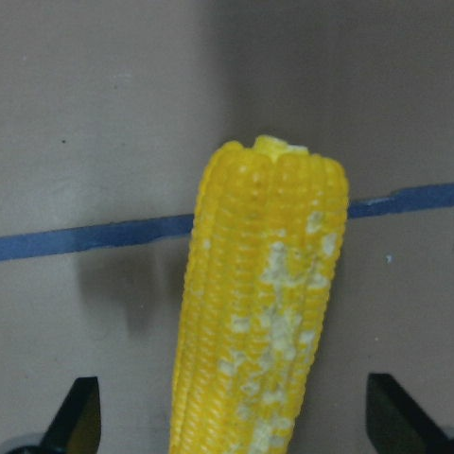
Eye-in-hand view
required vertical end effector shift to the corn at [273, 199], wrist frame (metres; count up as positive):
+0.07
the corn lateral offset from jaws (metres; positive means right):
+0.01
